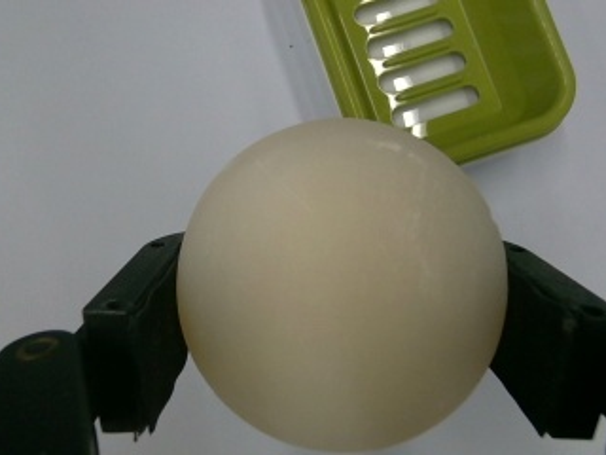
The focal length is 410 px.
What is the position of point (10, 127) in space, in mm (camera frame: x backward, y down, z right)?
(-196, -49, -144)

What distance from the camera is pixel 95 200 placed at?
195mm

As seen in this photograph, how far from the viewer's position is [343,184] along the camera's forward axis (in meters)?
0.070

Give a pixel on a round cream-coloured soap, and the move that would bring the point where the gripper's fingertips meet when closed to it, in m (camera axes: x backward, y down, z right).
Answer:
(341, 279), offset (0.044, 0.002, 0.001)

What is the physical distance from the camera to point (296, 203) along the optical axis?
7.0cm

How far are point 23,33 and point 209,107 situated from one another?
0.336ft

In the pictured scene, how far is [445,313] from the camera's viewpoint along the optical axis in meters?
0.073

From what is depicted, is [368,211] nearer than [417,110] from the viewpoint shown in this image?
Yes

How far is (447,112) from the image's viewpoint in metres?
0.192

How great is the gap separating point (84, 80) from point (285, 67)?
100mm

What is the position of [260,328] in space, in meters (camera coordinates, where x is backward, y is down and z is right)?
(-0.072, 0.018, -0.007)

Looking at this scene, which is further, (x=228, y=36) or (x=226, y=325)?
(x=228, y=36)

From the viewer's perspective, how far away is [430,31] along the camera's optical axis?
0.197 m

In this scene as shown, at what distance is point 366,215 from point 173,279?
0.127ft

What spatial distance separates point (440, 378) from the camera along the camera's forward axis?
0.074 meters

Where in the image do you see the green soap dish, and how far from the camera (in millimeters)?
(466, 76), 194 millimeters

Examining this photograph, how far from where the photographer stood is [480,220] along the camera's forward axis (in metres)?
0.077

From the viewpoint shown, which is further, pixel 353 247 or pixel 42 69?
pixel 42 69
